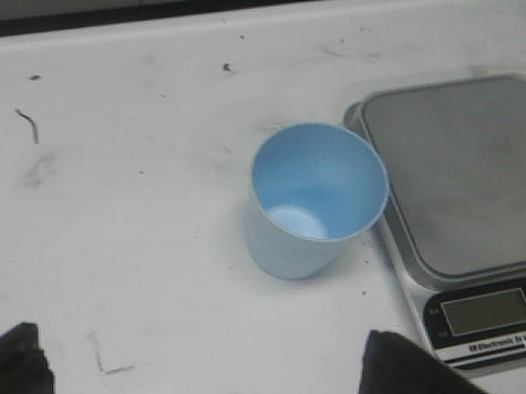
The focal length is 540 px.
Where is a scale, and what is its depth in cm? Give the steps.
Position in the image: (472, 149)
Endpoints: (445, 83), (506, 369)
Size in the image = √((506 - 445)² + (369 - 83)²) = 292 px
True size ≈ 19.6 cm
Depth = focal length × true size / size in the image = 540 × 19.6 / 292 = 36.2 cm
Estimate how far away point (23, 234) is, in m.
0.36
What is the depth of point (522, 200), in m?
0.35
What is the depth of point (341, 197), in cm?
34.3
